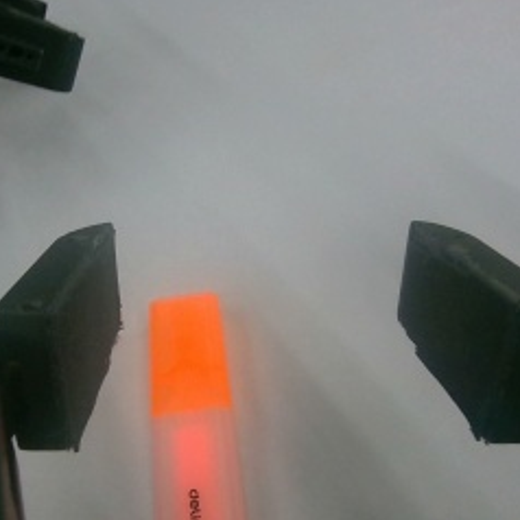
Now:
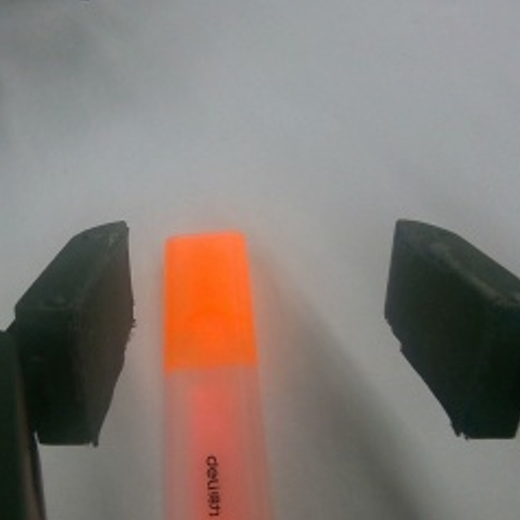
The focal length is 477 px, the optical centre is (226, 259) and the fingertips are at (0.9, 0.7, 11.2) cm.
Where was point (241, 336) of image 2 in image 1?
[218, 384]
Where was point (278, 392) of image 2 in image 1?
[254, 430]
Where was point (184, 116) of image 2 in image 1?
[162, 187]
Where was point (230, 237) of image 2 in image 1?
[206, 298]
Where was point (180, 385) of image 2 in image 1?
[164, 429]
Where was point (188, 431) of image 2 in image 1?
[173, 470]
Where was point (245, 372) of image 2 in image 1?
[222, 414]
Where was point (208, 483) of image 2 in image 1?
[191, 514]
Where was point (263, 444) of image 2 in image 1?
[240, 477]
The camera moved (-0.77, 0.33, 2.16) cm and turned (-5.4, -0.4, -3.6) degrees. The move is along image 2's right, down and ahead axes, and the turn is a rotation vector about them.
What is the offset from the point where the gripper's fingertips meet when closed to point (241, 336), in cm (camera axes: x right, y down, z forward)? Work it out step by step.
Same point in image 1: (218, 384)
Lens distortion: small
With the camera's turn undone = (218, 384) rotated by (5.4, 0.4, 3.6) degrees = (215, 336)
Shift in x = 215 − 241 = -26 px
Pixels from centre = 215 − 226 = -11 px
Depth = (focal length × move right − pixels from centre × move ahead) / shift = (477 × (-0.77) − (-11) × 2.16) / (-26) = (-367.29 − (-23.76)) / (-26) = -343.53 / (-26) = 13.2 cm
Right of the camera = (x − centre x) × depth / focal length = (241 − 226) × 13.2 / 477 = 0.4 cm
Down from the camera = (y − centre y) × depth / focal length = (336 − 259) × 13.2 / 477 = 2.1 cm
Offset = (right, down, depth) − fingertips = (0.4, 2.1, 13.2) − (0.9, 0.7, 11.2) = (-0.5, 1.4, 2.0) cm
Would the fingertips close on that exact spot? no
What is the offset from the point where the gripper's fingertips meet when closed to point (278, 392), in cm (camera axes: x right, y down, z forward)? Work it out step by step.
Same point in image 1: (254, 430)
Lens distortion: small
With the camera's turn undone = (254, 430) rotated by (5.4, 0.4, 3.6) degrees = (247, 382)
Shift in x = 247 − 278 = -31 px
Pixels from centre = 247 − 226 = 21 px
Depth = (focal length × move right − pixels from centre × move ahead) / shift = (477 × (-0.77) − 21 × 2.16) / (-31) = (-367.29 − 45.36) / (-31) = -412.65 / (-31) = 13.3 cm
Right of the camera = (x − centre x) × depth / focal length = (278 − 226) × 13.3 / 477 = 1.4 cm
Down from the camera = (y − centre y) × depth / focal length = (392 − 259) × 13.3 / 477 = 3.7 cm
Offset = (right, down, depth) − fingertips = (1.4, 3.7, 13.3) − (0.9, 0.7, 11.2) = (0.5, 3.0, 2.1) cm
Would the fingertips close on that exact spot? no
